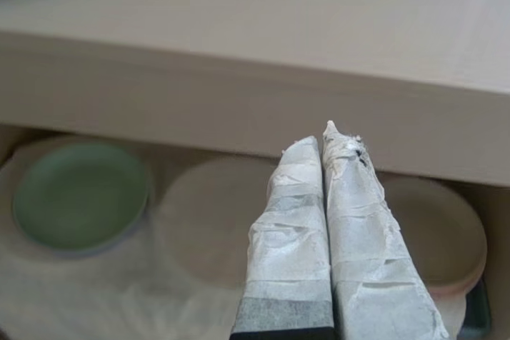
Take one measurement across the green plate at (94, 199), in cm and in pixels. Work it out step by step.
True size ~ 20.1 cm
Endpoints: (20, 175), (142, 216)
Size in pixels = sqrt((142 - 20)**2 + (216 - 175)**2) = 129 px
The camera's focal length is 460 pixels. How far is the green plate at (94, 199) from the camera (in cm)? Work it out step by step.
Distance = focal length * true size / size in pixels = 460 * 20.1 / 129 = 71.7 cm
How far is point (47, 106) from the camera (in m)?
0.36
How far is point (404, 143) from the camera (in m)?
0.35
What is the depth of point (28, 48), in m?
0.30
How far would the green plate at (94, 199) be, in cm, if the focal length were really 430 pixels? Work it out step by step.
Distance = focal length * true size / size in pixels = 430 * 20.1 / 129 = 67.0 cm
